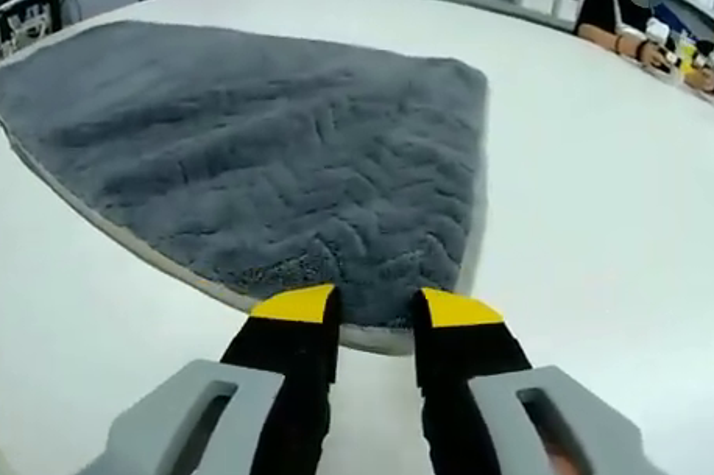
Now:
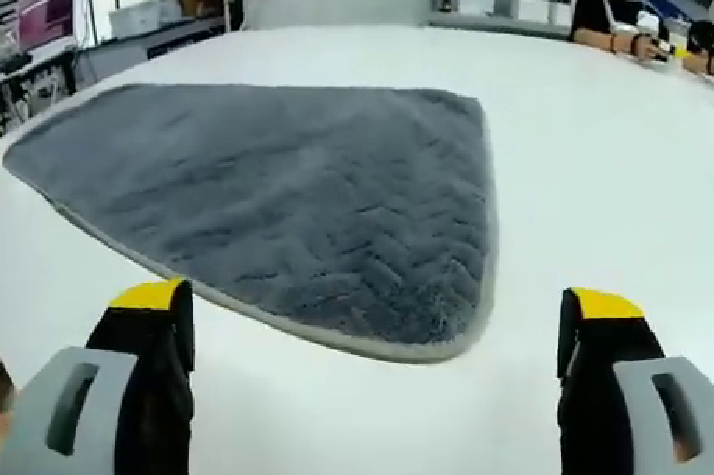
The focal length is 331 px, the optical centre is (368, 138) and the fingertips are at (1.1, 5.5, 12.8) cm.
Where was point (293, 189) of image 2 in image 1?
[259, 138]
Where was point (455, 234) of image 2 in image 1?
[436, 206]
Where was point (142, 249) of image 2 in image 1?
[79, 192]
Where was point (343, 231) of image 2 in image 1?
[303, 190]
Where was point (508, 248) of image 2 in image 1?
[497, 231]
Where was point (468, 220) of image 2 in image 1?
[452, 191]
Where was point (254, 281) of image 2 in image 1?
[189, 236]
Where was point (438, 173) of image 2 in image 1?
[425, 139]
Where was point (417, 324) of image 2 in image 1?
[376, 304]
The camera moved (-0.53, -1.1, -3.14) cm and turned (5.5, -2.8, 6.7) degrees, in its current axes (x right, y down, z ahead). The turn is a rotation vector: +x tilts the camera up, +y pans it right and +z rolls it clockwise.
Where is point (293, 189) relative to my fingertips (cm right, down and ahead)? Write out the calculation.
Same point in image 1: (259, 138)
Lens distortion: too large to triangulate
Estimated depth ~ 24.4 cm
Right of the camera ~ -5.7 cm
Down from the camera ~ 3.8 cm
Offset = (right, down, depth) - fingertips = (-5.7, 3.8, 24.4) - (1.1, 5.5, 12.8) = (-6.8, -1.7, 11.6) cm
Would the fingertips close on that exact spot? no
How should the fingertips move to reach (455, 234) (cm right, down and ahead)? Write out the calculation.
Same point in image 1: (436, 206)
Lens distortion: too large to triangulate
Estimated depth ~ 19.6 cm
Right of the camera ~ 5.4 cm
Down from the camera ~ 6.0 cm
Offset = (right, down, depth) - fingertips = (5.4, 6.0, 19.6) - (1.1, 5.5, 12.8) = (4.3, 0.5, 6.8) cm
Would the fingertips close on that exact spot? no
